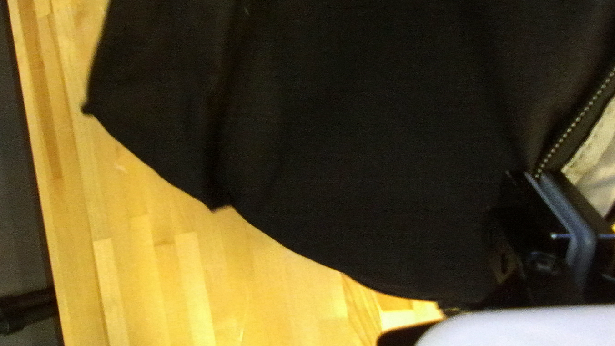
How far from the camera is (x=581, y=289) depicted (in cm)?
10.5

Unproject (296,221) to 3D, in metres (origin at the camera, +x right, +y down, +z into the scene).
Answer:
(-0.006, 0.030, 0.293)

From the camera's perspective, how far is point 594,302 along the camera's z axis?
11.2cm

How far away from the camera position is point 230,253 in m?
0.44

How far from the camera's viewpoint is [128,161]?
1.638 ft

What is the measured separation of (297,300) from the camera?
413mm

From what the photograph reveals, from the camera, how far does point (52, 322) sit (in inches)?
27.97

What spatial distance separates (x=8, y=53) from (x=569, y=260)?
81.1 cm

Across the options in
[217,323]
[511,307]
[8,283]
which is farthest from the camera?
[8,283]

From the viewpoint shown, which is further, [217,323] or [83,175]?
[83,175]

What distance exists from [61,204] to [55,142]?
2.70 inches

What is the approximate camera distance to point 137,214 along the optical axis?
19.56 inches

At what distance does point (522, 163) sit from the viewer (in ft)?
0.51

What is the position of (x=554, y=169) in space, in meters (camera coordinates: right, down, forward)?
(0.078, -0.001, 0.146)

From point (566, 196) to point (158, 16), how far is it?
342 millimetres

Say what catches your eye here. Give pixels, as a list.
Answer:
- open zipper (600, 90)

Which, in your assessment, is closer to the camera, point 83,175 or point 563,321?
point 563,321

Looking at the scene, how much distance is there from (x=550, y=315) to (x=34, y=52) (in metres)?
0.61
